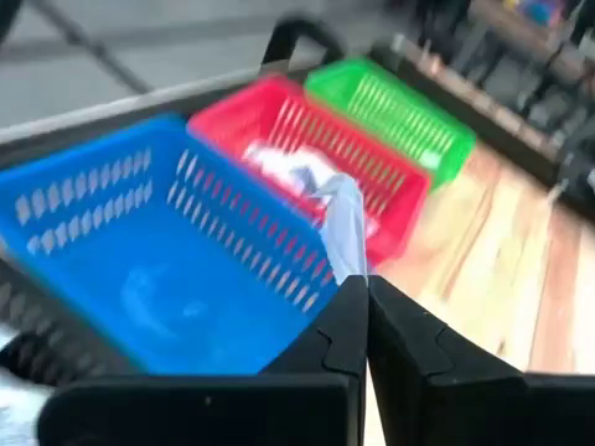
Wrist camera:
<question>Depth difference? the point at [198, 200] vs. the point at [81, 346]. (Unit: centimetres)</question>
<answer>10.4 centimetres.</answer>
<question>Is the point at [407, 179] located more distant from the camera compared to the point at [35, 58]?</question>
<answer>No.</answer>
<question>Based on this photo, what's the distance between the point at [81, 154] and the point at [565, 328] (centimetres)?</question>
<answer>38.6 centimetres.</answer>
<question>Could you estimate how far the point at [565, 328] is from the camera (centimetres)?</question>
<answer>33.2 centimetres.</answer>
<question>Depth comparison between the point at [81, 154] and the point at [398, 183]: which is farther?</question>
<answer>The point at [398, 183].</answer>
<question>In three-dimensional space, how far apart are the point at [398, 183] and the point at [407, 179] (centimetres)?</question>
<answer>0.8 centimetres.</answer>
